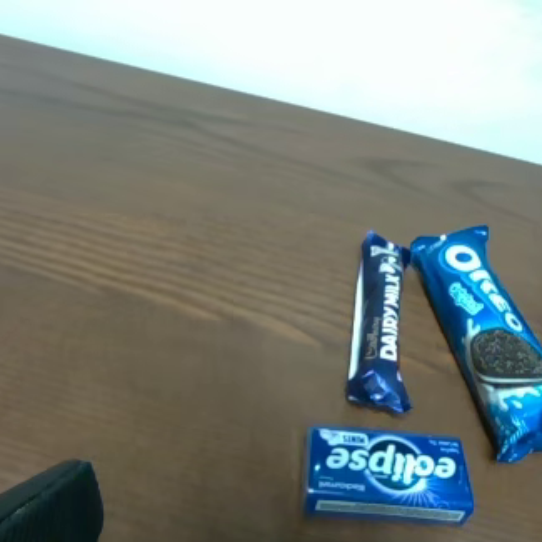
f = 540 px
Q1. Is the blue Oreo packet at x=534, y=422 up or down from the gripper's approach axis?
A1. down

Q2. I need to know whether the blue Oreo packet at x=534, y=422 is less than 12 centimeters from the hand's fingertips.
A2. no

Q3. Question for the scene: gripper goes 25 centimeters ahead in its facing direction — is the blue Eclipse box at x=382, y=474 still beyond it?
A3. no

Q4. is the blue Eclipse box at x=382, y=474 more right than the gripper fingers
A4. yes

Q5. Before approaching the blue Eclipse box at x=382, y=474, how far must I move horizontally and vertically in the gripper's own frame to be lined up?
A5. right by 1.8 centimeters and down by 10.7 centimeters

